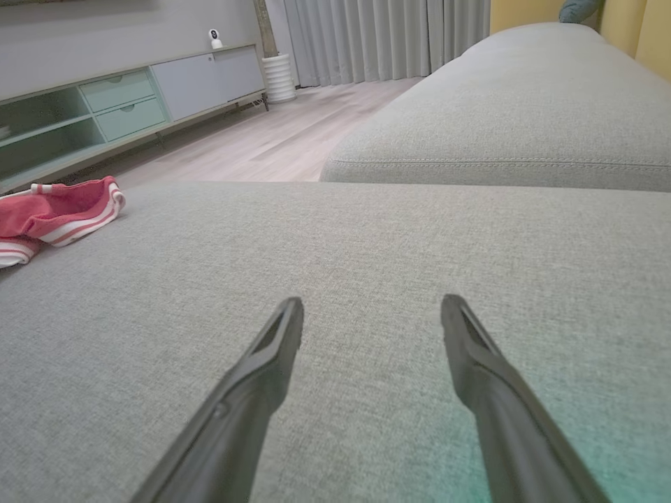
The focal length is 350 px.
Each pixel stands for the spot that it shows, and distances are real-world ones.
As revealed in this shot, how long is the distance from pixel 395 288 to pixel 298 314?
0.07 m

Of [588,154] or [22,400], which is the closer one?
[22,400]

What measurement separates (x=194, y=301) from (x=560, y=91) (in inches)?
23.03

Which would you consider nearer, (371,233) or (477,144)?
(371,233)

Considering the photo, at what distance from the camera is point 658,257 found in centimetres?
14.5

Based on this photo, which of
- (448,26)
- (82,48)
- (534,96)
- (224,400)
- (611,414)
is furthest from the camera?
(448,26)

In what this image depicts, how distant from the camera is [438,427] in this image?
0.10m

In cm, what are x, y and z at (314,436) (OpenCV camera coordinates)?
(-0.7, 6.0, 10.8)

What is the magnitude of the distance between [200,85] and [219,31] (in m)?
0.81

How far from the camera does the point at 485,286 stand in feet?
0.49

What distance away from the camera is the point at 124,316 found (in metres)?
0.19

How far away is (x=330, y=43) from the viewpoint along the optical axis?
3623 mm

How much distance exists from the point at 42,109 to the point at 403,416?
243.3 centimetres

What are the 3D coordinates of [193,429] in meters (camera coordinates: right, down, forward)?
(-0.027, 0.033, 0.064)

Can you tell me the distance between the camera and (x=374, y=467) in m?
0.10

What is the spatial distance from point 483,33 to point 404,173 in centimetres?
330.3

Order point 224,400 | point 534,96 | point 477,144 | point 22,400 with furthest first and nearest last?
point 534,96 > point 477,144 > point 22,400 > point 224,400

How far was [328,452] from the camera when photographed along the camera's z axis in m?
0.10

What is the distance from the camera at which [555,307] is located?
0.13 m

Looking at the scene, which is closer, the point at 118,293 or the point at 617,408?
the point at 617,408

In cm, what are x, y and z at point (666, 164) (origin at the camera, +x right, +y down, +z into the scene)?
(35.1, -9.5, 33.4)

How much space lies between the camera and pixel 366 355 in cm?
13.0

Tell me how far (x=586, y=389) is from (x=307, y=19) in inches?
166.45
